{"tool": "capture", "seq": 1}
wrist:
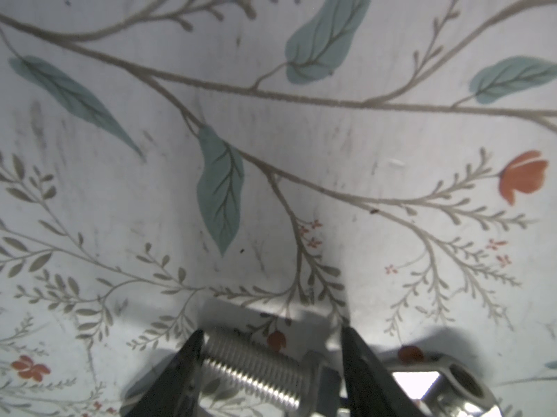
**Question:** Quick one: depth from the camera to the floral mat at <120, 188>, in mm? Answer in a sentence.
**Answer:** The depth is 76 millimeters.

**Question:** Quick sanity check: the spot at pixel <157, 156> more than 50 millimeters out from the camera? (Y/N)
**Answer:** Y

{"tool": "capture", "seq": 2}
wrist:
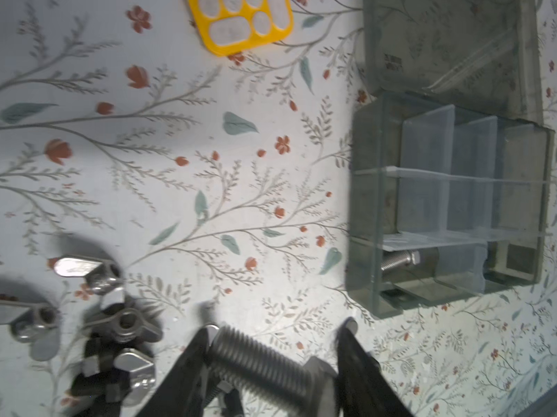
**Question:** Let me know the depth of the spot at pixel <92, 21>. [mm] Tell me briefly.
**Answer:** Looks like 163 millimeters.

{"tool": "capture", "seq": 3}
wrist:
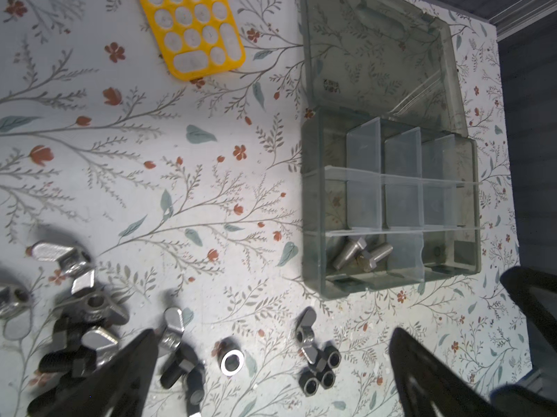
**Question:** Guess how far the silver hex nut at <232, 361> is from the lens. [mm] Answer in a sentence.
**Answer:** That's 244 millimeters.

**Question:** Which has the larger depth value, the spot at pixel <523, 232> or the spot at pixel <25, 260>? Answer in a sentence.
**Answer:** The spot at pixel <523, 232> sits farther back.

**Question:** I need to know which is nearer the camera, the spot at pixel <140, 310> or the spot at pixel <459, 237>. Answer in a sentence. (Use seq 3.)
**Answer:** The spot at pixel <140, 310> is in front.

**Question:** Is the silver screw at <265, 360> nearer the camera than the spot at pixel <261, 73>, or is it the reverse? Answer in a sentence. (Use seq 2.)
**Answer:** The silver screw at <265, 360> is nearer.

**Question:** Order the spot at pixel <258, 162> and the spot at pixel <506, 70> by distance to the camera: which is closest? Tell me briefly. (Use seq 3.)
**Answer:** Looks like the spot at pixel <258, 162>.

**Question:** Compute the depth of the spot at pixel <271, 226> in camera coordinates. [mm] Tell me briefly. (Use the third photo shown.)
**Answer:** Maybe 278 millimeters.

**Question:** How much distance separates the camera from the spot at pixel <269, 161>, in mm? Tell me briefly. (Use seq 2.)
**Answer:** Somewhere near 221 millimeters.

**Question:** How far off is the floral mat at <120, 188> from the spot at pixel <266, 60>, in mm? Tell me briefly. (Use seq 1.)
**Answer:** Approximately 60 millimeters.

